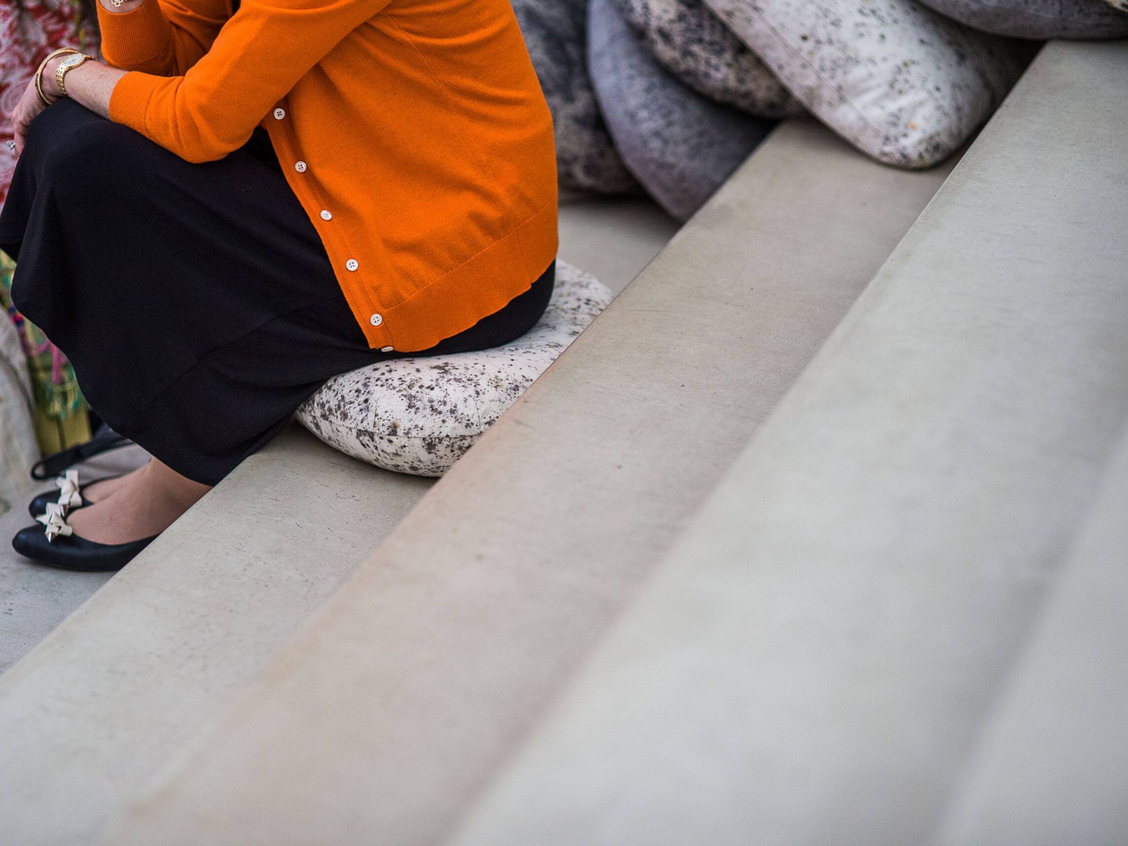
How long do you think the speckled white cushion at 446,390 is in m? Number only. 0.46
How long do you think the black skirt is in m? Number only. 0.74
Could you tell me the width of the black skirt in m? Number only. 0.47
